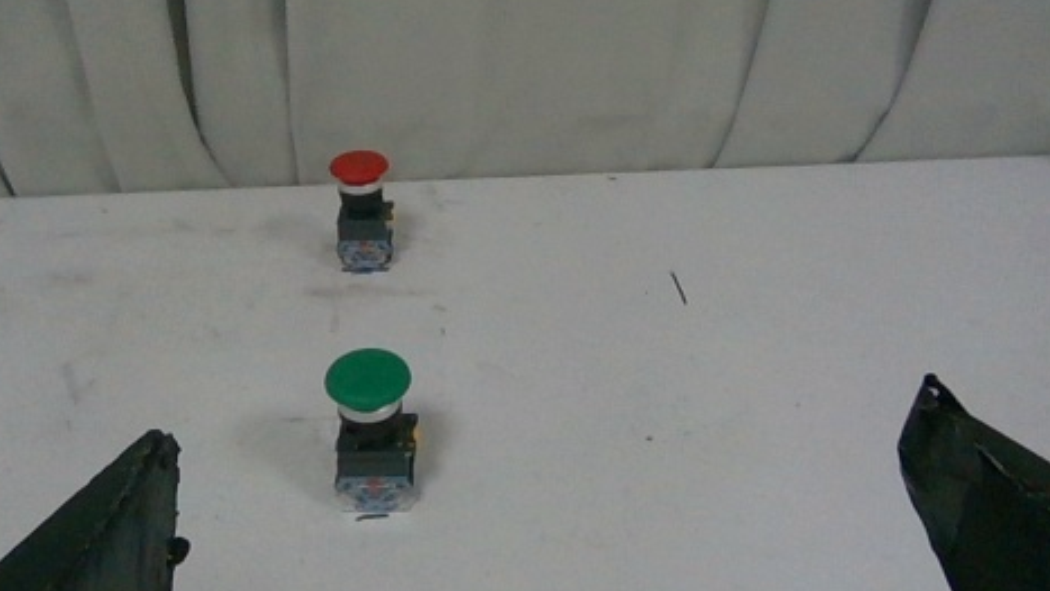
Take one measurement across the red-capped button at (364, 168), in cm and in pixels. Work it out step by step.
Real size ≈ 3.7 cm
Edge pixels: (329, 168), (387, 168)
Size in pixels = 387 - 329 = 58 px
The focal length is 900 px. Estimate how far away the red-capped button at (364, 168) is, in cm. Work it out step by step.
Depth = focal length × real size / size in pixels = 900 × 3.7 / 58 = 57.4 cm
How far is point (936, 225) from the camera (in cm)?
63.6
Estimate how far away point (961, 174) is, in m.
0.700
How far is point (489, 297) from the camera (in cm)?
57.6
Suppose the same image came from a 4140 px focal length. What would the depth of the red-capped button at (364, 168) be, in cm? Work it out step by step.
Depth = focal length × real size / size in pixels = 4140 × 3.7 / 58 = 264.1 cm
